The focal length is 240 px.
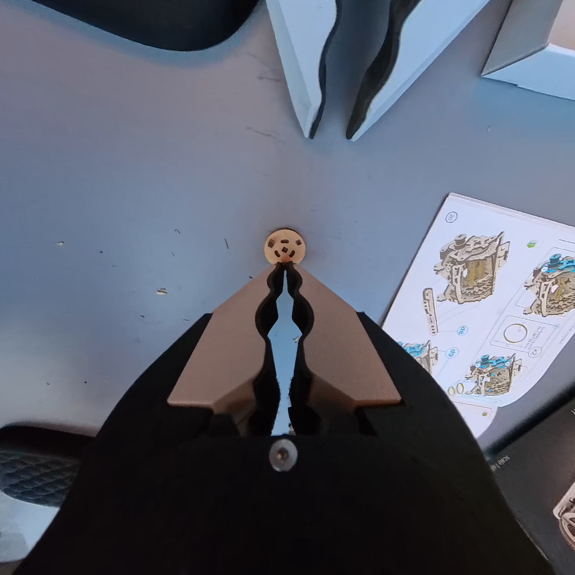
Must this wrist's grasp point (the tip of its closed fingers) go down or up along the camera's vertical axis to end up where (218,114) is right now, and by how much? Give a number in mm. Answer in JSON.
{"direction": "up", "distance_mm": 74}

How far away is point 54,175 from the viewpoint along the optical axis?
13.5cm

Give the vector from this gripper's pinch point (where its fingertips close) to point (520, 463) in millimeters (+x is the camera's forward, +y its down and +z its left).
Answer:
(70, 176, -217)

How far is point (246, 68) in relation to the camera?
0.11 m

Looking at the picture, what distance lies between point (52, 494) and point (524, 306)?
1.591ft

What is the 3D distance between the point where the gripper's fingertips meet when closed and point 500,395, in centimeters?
22.0

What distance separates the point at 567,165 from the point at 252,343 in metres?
0.19

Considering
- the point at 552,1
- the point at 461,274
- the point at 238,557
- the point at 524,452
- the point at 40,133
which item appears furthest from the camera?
the point at 524,452

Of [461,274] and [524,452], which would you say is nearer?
[461,274]

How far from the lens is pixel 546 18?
3.33 inches

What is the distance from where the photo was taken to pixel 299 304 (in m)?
0.10

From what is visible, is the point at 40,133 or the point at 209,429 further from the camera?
the point at 40,133

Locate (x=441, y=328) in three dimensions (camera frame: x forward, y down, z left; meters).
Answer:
(0.179, 0.030, -0.114)

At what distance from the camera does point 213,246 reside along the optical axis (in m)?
0.15

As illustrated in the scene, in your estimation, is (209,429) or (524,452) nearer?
(209,429)

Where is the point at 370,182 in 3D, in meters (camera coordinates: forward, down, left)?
(0.136, -0.059, -0.047)

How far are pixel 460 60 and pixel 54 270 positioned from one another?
0.848ft

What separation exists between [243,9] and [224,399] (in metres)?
0.15

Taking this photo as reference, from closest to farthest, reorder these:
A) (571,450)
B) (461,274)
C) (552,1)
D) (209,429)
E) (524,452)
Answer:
(209,429) < (552,1) < (461,274) < (571,450) < (524,452)

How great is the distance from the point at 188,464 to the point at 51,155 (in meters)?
0.17

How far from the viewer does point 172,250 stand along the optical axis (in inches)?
6.12

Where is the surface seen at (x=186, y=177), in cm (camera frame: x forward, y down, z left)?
(13.5, -6.2, 5.7)

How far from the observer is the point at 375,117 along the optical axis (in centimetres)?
10.6

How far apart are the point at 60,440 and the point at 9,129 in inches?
10.72

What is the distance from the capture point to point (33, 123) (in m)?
0.12

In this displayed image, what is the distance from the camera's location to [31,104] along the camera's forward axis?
0.394 feet

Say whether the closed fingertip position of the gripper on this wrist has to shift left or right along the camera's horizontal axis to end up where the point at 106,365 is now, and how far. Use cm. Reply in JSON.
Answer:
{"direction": "left", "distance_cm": 15.0}
